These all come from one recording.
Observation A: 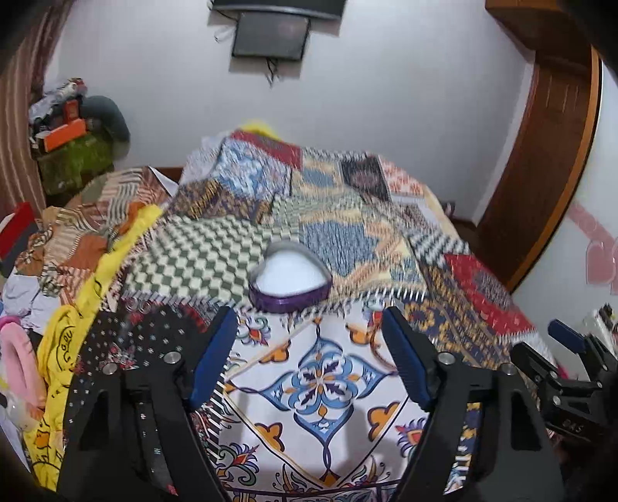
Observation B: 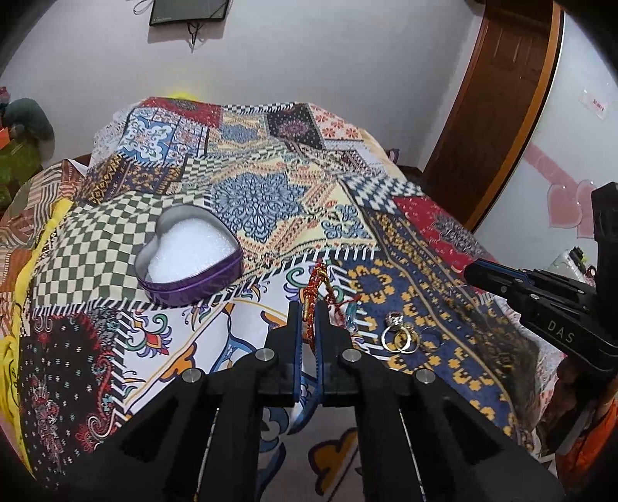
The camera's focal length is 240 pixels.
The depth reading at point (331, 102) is 53.0 inches.
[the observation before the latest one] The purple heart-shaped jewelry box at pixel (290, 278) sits 11.5 inches from the camera.
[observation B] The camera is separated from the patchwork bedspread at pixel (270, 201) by 11.1 inches.
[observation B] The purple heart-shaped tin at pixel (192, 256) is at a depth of 7.6 inches.
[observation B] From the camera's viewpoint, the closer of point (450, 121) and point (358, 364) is point (358, 364).
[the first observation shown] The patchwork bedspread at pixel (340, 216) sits 17.9 inches from the camera.
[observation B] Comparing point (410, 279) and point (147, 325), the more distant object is point (410, 279).
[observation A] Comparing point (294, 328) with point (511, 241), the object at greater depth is point (511, 241).
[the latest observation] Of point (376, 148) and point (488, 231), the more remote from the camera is point (488, 231).
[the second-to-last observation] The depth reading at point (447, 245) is 16.7 inches.
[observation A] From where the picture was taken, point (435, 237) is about 17.1 inches away.
